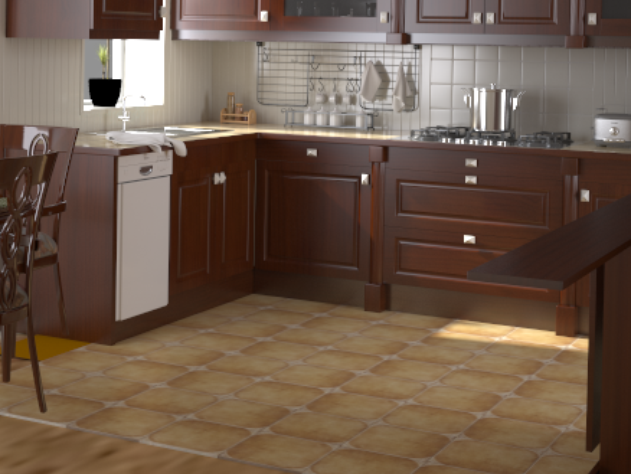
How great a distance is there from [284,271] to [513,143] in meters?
1.29

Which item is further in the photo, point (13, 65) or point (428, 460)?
point (13, 65)

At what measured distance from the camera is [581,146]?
229 inches

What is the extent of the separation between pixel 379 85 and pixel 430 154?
2.67ft

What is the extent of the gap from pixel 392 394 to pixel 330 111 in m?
2.26

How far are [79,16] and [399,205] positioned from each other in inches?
69.9

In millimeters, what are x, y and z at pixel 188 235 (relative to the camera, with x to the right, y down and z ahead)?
(-574, -7, 5752)

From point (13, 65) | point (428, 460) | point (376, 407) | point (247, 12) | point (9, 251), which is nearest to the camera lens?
point (9, 251)

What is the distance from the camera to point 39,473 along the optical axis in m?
3.79

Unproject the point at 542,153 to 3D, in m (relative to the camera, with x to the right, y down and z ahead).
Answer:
(0.99, -0.37, 5.64)

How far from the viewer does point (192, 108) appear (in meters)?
6.83

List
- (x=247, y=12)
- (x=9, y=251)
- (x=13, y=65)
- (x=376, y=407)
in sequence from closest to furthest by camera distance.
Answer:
(x=9, y=251) → (x=376, y=407) → (x=13, y=65) → (x=247, y=12)

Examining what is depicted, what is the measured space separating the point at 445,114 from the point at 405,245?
825 millimetres

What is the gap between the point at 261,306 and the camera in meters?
6.14

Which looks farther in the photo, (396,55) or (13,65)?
(396,55)

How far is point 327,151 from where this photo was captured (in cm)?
612

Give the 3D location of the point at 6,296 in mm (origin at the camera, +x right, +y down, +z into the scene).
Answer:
(-856, 164, 3529)

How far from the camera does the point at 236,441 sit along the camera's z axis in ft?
13.5

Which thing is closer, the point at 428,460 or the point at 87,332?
the point at 428,460

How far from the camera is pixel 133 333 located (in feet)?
17.9

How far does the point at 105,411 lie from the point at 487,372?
1532 mm

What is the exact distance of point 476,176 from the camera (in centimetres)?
583

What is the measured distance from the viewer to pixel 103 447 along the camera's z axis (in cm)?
404
